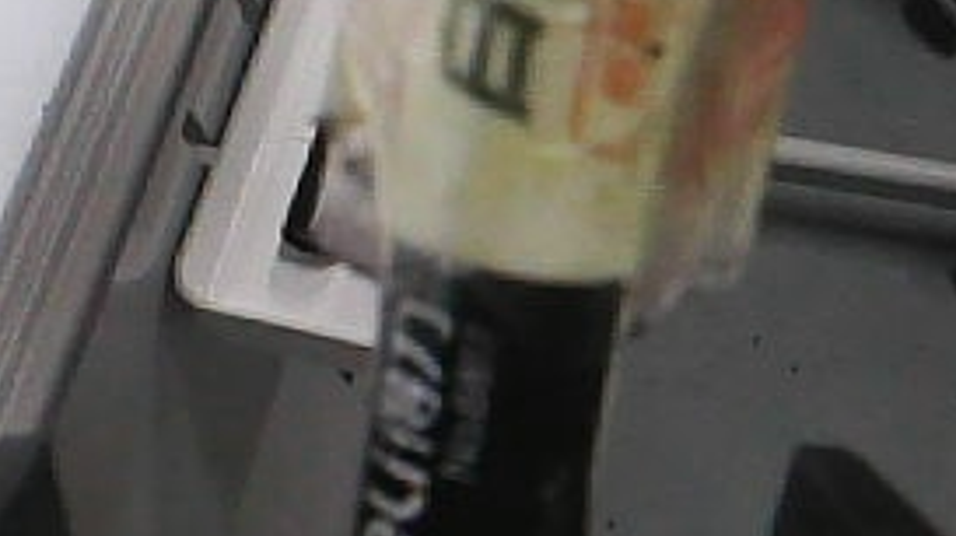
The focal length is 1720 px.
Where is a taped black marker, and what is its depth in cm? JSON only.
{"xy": [488, 362], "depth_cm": 9.5}
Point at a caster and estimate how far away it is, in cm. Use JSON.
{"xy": [954, 12], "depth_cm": 113.0}
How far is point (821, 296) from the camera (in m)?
1.104
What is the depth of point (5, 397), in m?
0.261
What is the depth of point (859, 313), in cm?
109.5
